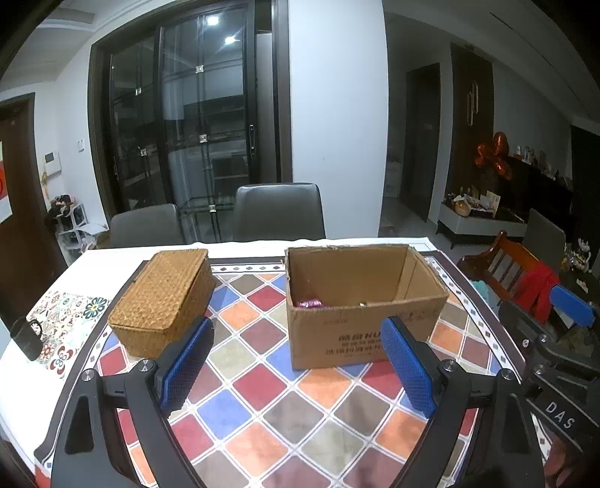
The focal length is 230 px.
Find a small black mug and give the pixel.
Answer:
(26, 338)

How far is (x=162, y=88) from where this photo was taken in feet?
3.514

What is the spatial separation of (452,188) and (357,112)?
1.672 m

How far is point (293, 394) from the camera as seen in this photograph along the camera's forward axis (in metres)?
0.311

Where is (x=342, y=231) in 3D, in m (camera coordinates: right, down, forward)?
(0.310, -0.162, 1.552)

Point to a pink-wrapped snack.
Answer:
(309, 302)

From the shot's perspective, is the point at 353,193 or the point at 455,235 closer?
the point at 353,193

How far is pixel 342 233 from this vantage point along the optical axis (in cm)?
156.0

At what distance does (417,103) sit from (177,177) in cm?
312.5

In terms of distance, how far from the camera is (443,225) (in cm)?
224.2

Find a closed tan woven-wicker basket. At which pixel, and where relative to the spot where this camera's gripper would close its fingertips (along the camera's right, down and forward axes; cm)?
(163, 300), offset (-24.1, 4.8, 23.2)

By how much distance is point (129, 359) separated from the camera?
338 millimetres

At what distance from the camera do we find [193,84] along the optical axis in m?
1.090

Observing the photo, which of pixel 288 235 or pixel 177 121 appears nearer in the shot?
pixel 288 235

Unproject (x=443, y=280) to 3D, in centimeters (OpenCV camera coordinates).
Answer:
(39.7, 6.9, 53.3)

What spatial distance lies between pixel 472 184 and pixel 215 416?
2.950m

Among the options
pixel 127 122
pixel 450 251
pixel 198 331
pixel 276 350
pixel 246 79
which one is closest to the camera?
pixel 198 331

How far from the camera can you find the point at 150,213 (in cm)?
78.8

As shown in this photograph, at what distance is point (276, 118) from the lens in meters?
1.206

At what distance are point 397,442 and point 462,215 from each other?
7.590 feet

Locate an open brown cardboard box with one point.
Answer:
[360,300]
